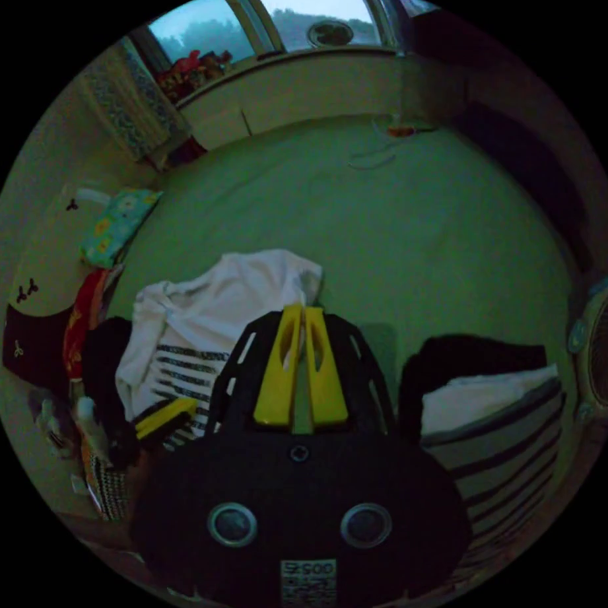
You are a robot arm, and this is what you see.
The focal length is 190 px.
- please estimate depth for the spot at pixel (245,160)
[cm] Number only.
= 73.1
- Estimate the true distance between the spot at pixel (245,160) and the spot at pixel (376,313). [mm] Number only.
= 940
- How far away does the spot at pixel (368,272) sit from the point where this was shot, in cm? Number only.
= 31.9
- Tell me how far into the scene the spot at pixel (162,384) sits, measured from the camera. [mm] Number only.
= 333
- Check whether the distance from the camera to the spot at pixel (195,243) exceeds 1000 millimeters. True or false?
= False
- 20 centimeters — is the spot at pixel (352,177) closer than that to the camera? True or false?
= False
